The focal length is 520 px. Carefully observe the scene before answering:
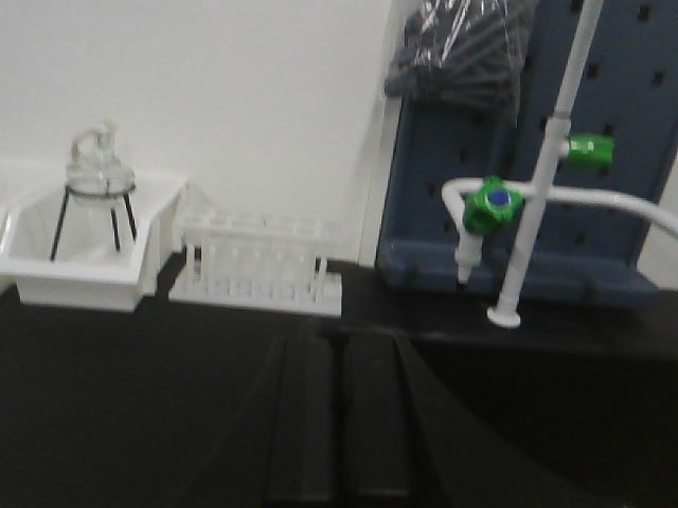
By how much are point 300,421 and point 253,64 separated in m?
0.708

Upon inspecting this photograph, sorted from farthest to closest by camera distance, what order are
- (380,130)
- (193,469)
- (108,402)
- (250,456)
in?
(380,130) → (108,402) → (193,469) → (250,456)

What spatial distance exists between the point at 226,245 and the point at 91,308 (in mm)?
175

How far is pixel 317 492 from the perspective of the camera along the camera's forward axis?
0.237 ft

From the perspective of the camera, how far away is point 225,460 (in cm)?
7.6

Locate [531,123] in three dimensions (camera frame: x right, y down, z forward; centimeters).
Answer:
(27.1, -16.1, 74.5)

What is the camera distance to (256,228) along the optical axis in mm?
686

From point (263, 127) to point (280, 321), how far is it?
28.9 cm

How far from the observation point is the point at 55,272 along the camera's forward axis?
59.9 cm

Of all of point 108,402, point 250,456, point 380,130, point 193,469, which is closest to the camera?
point 250,456

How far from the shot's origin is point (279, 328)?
64.5 centimetres

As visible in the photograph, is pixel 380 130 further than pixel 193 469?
Yes

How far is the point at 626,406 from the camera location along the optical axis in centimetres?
70.0

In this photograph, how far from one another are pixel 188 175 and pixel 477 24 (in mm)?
452

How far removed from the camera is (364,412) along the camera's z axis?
93mm

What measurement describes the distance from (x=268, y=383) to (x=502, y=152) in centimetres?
72.4

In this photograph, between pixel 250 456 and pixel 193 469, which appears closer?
pixel 250 456

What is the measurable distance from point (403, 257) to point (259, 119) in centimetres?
28.9

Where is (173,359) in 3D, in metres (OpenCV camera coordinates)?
(-0.176, 0.131, 0.565)

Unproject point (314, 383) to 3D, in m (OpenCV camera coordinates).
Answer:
(-0.005, 0.027, 0.098)

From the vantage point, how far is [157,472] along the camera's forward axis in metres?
0.427

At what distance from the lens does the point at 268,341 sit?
2.030ft

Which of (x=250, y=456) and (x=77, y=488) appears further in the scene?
(x=77, y=488)
